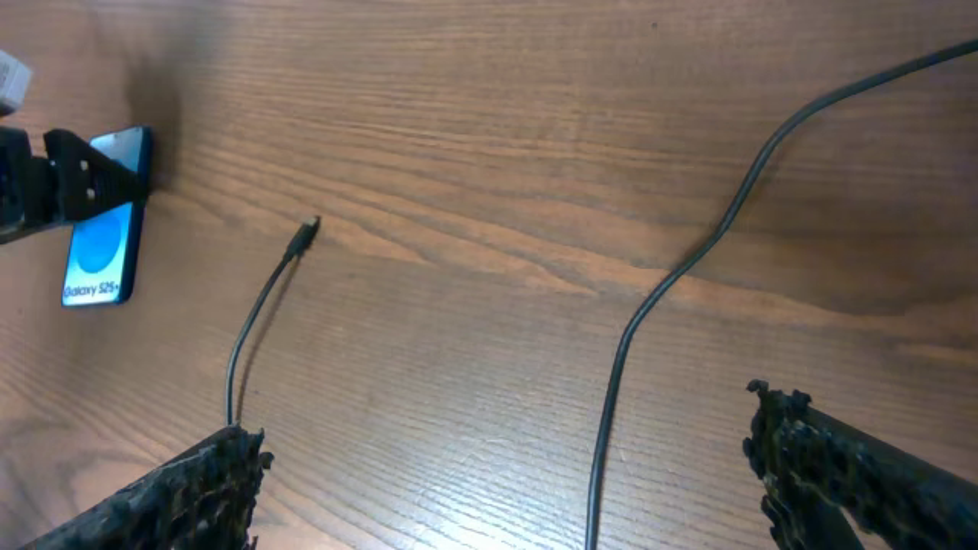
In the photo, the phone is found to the left of the gripper.
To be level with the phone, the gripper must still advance 29.1 centimetres.
